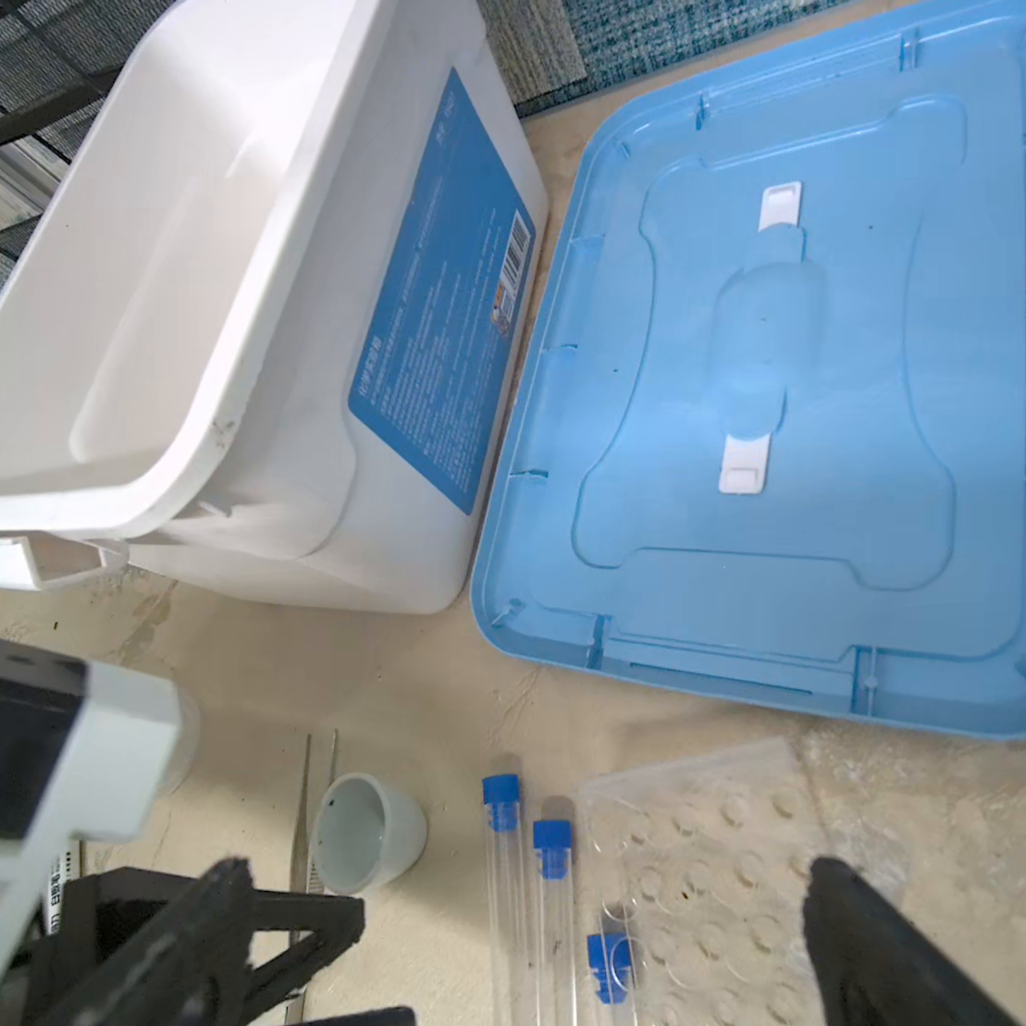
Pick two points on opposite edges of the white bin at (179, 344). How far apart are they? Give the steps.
Actual size ~ 26.7 cm
Edges: (9, 279), (518, 311)
Size in pixels = sqrt((518 - 9)**2 + (311 - 279)**2) = 510 px
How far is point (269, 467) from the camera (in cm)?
21.0
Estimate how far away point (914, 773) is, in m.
0.21
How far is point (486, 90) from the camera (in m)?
0.33
